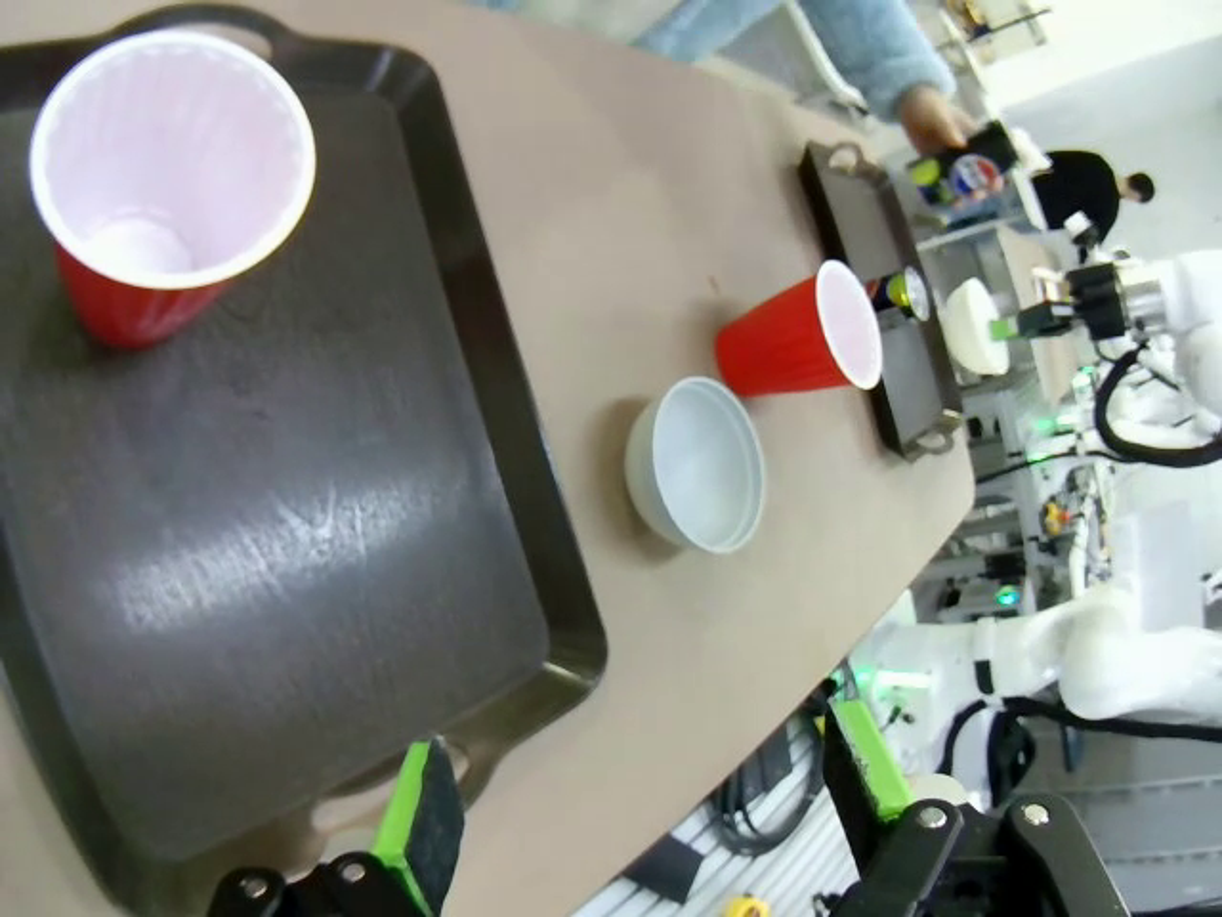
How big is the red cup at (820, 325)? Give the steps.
Actual span ≈ 12.3 cm
Edges: (719, 331), (878, 323)
Span in the image = √((878 − 719)² + (331 − 323)²) = 159 px
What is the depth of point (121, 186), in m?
0.22
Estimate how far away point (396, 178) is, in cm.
36.7
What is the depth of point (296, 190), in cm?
20.7
